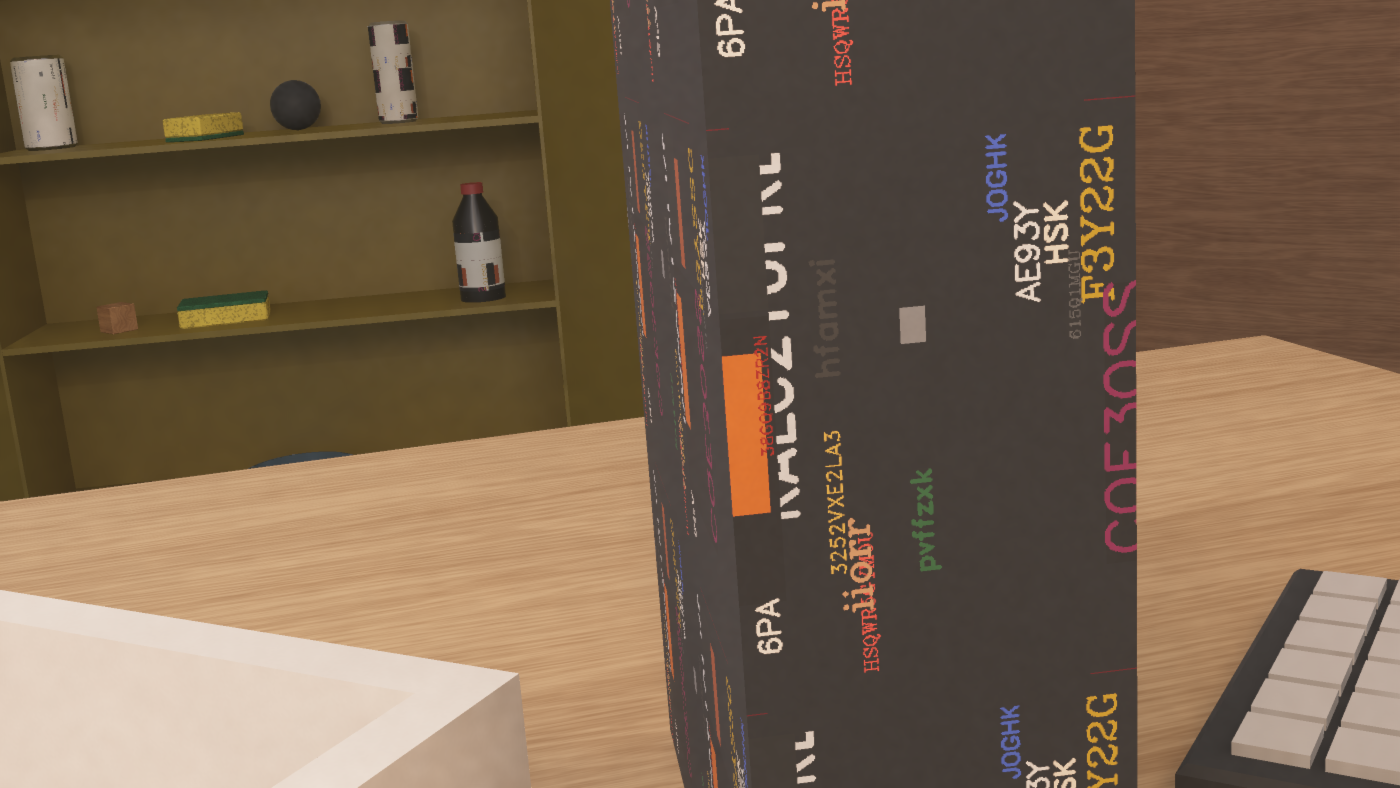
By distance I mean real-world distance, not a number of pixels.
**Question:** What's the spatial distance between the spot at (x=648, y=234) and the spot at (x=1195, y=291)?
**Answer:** Somewhere around 7.9 feet.

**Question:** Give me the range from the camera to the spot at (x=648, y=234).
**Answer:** The camera is 1.0 feet from the spot at (x=648, y=234).

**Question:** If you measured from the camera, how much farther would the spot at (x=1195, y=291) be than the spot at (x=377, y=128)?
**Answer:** I'd say 2.0 feet.

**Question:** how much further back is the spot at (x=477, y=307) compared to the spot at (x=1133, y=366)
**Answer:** Around 5.9 feet, I think.

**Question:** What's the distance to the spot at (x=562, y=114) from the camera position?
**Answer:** Around 6.2 feet.

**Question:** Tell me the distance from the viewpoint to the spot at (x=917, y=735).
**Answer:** 0.7 feet from the camera.

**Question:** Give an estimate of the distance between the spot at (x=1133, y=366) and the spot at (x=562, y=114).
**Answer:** Approximately 5.7 feet.

